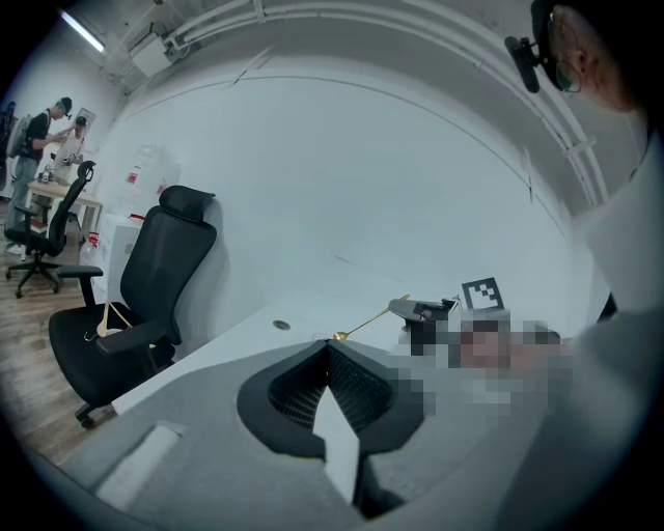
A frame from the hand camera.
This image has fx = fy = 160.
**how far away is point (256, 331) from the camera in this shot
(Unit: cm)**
43.9 cm

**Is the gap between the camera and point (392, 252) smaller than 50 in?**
Yes

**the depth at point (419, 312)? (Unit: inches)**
8.8 in

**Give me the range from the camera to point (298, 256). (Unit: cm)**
66.8 cm

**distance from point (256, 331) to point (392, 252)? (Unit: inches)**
23.9 in

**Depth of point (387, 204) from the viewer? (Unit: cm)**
66.1 cm

